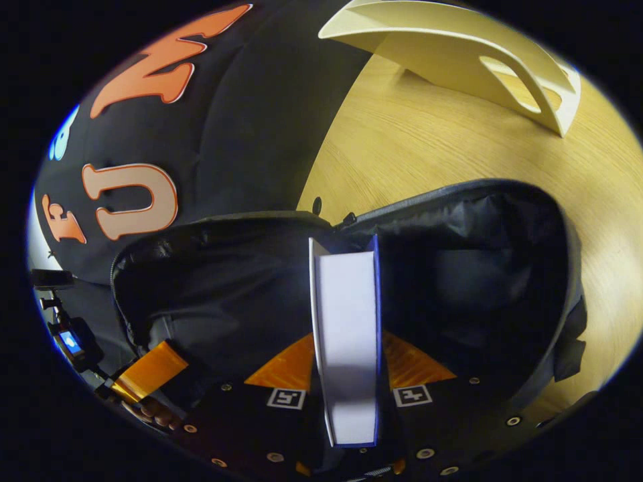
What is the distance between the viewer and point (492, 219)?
0.129 meters

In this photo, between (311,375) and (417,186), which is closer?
(311,375)

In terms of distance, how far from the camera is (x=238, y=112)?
0.369 meters

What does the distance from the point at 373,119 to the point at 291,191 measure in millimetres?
368

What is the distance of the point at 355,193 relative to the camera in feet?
1.248

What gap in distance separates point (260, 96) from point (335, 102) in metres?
0.185

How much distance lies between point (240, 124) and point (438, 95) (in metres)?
0.406

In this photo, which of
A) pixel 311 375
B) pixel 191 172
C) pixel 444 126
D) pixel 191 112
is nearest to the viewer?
pixel 311 375

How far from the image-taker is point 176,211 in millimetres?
514

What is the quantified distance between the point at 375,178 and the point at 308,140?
0.283 m

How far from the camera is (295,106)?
16.08 inches

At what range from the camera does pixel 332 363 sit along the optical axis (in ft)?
0.325

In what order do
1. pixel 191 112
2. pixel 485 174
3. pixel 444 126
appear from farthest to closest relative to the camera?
pixel 191 112, pixel 444 126, pixel 485 174

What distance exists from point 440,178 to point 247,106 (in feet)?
1.402

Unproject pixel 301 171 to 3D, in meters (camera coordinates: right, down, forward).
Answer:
(-0.061, -0.224, 0.583)

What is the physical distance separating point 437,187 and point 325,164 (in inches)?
13.59

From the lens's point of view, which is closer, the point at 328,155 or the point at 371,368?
the point at 371,368

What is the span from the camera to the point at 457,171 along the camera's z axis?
187 millimetres

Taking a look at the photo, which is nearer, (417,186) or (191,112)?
(417,186)

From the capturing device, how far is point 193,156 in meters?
0.409

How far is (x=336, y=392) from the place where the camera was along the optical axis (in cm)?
9.3

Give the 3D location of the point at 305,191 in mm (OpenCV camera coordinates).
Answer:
(-51, -170, 628)

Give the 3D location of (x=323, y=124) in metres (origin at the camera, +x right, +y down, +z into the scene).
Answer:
(-0.003, -0.339, 0.478)
